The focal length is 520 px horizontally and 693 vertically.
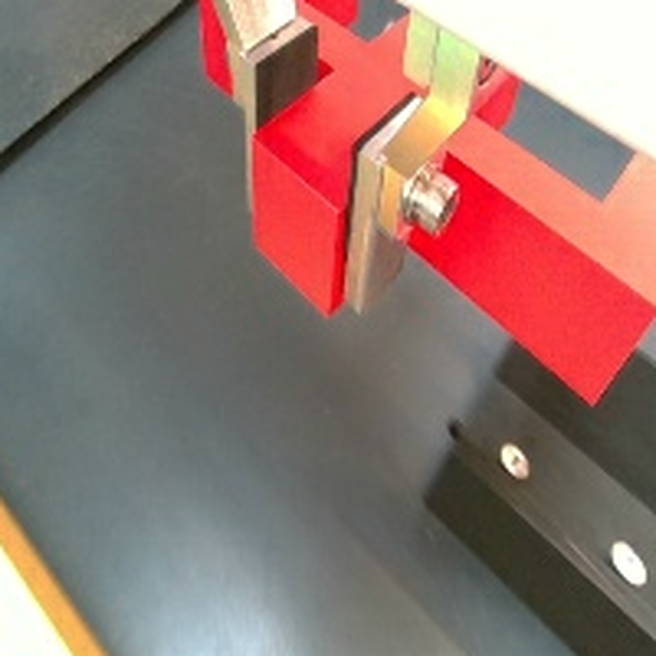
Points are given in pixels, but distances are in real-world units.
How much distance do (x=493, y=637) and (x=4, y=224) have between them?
290 millimetres

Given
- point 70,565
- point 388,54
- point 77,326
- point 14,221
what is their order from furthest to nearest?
point 14,221
point 77,326
point 70,565
point 388,54

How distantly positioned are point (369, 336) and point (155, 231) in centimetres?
12.4

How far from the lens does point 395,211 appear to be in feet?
0.388

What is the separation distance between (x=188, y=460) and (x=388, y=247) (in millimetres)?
134

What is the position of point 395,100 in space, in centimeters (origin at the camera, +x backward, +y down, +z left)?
(-15.2, -5.0, -1.9)

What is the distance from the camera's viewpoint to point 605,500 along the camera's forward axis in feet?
0.740

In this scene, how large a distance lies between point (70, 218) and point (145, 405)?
103 millimetres

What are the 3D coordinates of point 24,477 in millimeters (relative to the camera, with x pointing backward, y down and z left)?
(-220, 50, 137)

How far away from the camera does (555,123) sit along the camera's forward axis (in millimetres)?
325

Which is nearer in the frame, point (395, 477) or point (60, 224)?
point (395, 477)

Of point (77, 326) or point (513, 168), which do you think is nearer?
point (513, 168)

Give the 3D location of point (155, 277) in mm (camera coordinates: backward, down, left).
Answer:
(-265, -20, 91)

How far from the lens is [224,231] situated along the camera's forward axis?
11.02 inches

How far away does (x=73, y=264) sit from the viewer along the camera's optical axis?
26.6 cm

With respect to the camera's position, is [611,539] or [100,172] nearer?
[611,539]

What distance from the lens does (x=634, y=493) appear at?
0.226m

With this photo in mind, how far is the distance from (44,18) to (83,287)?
13.2cm

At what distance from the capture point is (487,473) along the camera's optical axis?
18.3 centimetres

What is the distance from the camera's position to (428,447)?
0.238 metres

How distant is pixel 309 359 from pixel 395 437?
0.049 metres

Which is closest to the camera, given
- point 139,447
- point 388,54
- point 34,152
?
point 388,54

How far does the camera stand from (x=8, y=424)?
22.9 cm
